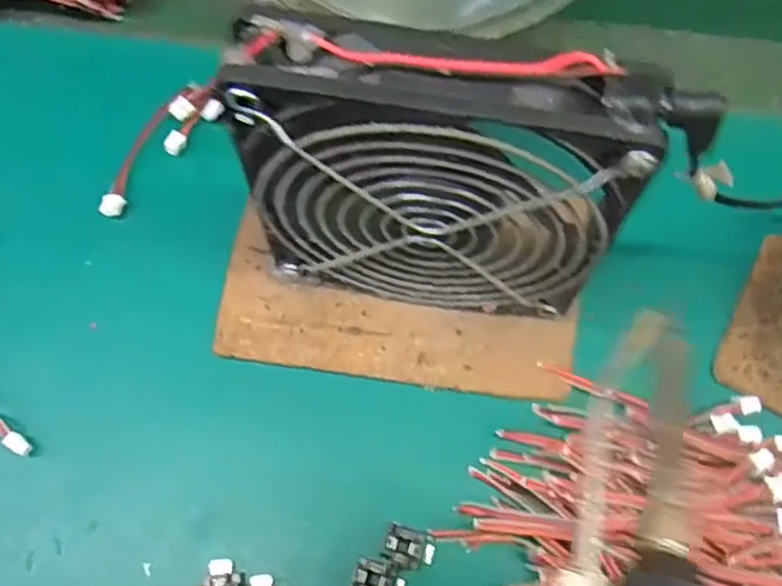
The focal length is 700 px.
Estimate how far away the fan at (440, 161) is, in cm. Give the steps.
Edge pixels: (214, 79), (710, 148)
Real size ~ 16.7 cm
Size in the image = sqrt((710 - 214)**2 + (148 - 79)**2) = 501 px
Distance from the camera = focal length * real size / size in the image = 700 * 16.7 / 501 = 23.3 cm
